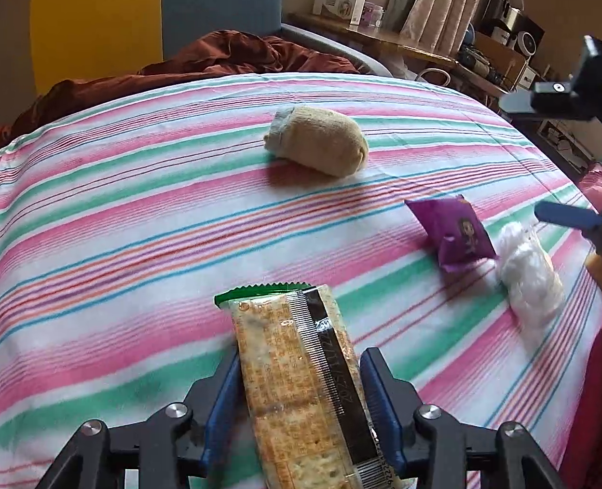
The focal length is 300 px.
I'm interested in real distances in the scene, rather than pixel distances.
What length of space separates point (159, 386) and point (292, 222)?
0.120 metres

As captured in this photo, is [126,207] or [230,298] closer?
[230,298]

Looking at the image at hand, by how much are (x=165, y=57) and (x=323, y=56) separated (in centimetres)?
44.5

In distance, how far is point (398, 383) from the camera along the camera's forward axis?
8.8 cm

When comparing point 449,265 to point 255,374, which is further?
point 449,265

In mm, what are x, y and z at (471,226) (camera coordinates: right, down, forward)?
(110, -14, 170)

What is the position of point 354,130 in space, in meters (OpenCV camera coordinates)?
(0.039, -0.084, 0.205)

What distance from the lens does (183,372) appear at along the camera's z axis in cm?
11.2

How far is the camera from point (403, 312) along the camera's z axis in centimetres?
15.2

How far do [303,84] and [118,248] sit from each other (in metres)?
0.316

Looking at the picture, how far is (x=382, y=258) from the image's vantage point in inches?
6.96

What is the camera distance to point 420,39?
1199 mm

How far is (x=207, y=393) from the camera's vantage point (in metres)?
0.083

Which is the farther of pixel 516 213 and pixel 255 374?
pixel 516 213

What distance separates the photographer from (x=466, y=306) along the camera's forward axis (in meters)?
0.162

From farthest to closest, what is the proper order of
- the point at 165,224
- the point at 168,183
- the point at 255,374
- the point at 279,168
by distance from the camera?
1. the point at 279,168
2. the point at 168,183
3. the point at 165,224
4. the point at 255,374

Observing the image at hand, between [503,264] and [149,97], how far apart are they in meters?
0.381

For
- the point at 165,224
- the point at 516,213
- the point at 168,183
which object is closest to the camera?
the point at 165,224

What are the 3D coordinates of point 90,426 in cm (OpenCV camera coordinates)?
(-6.2, 5.1, 5.8)

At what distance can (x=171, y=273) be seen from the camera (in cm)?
14.4

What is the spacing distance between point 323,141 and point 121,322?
170 millimetres

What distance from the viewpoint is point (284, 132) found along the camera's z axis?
0.201m

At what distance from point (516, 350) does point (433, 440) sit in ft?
0.440
